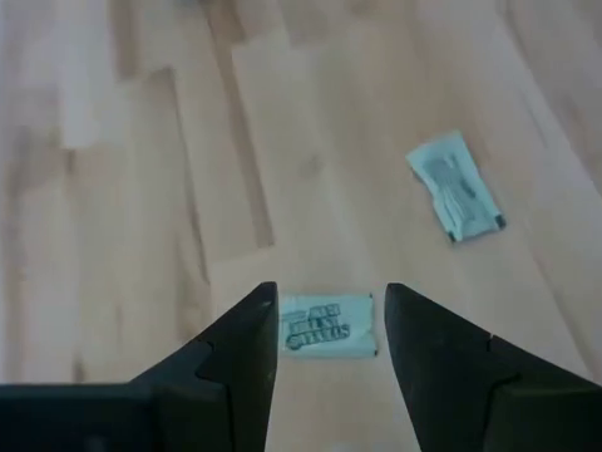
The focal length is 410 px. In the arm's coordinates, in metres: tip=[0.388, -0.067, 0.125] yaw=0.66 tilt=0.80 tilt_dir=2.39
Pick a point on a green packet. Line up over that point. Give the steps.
Green packet: at (326, 320)
Where the gripper would land: (349, 357)
Gap right in the picture ≈ -0.012 m
Gap up in the picture ≈ 0.018 m
Picture right, in the arm's axes = (cos(yaw), sin(yaw)) = (cos(0.66), sin(0.66)) = (0.790, 0.613)
Picture up, in the arm's axes = (-sin(yaw), cos(yaw)) = (-0.613, 0.790)
Move = gap right · picture right + gap up · picture up = -0.012 · (0.790, 0.613) + 0.018 · (-0.613, 0.790) = (-0.021, 0.007) m
Goal = tip + move = (0.388, -0.067) + (-0.021, 0.007) = (0.367, -0.060) m
Distance to move = √((-0.021)² + 0.007²) = 0.022 m
Lined up to begin with (within 0.02 m)? 0.022 ≥ 0.02, so no
